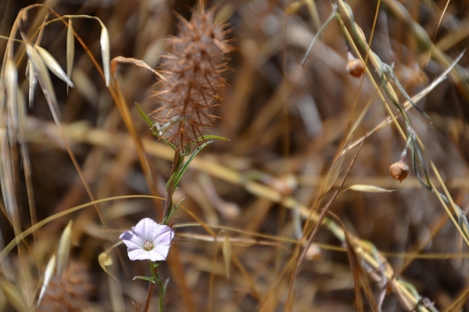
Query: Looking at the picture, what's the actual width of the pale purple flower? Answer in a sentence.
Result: The pale purple flower has a width of 1.8 centimetres.
